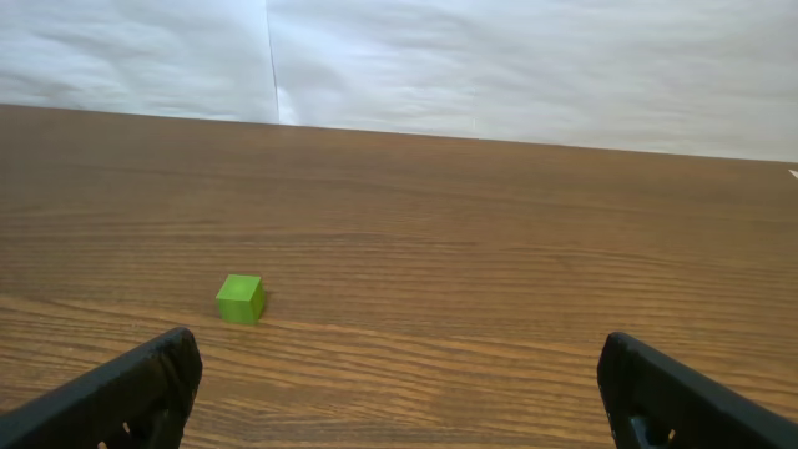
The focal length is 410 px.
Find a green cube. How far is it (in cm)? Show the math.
Location: (242, 297)
Opposite edges: (217, 297), (264, 301)
Size in pixels = sqrt((264 - 217)^2 + (301 - 297)^2) = 47 px
True size: about 3.5 cm
Depth = focal length * true size / size in pixels = 410 * 3.5 / 47 = 30.5 cm
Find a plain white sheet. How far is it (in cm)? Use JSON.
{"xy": [142, 56], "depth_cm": 60.6}
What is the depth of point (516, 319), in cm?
33.8
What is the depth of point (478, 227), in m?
0.45
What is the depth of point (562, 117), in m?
0.61
